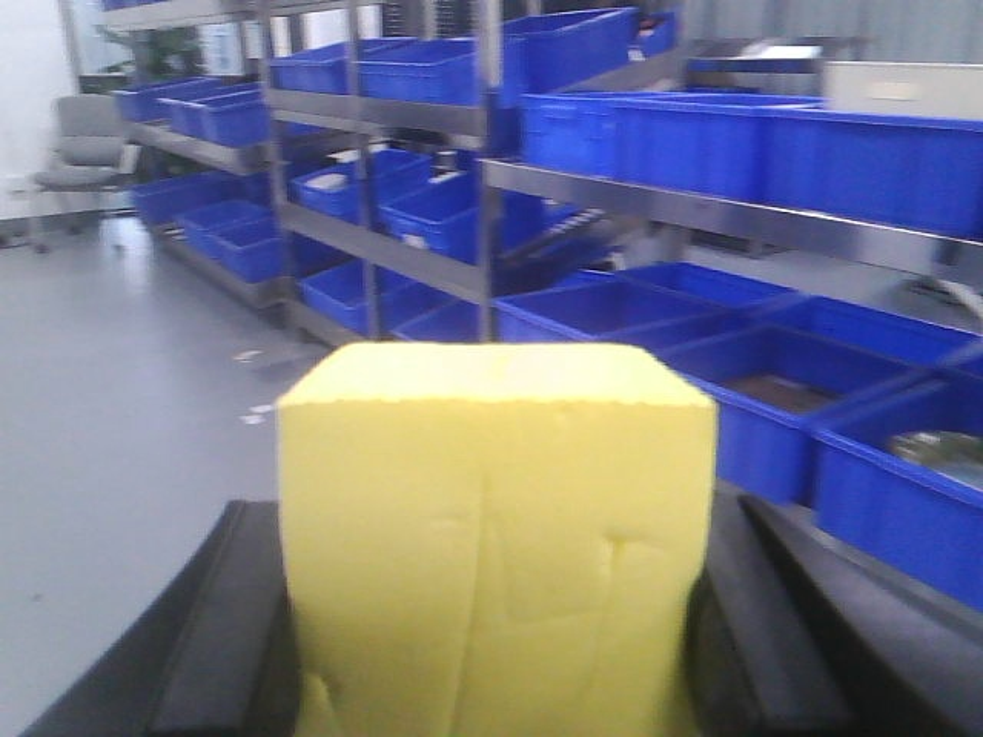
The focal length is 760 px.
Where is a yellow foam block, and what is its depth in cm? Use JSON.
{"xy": [496, 538], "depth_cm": 8.7}
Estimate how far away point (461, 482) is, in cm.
8.6
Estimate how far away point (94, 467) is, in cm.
224.1
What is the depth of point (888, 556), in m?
1.123
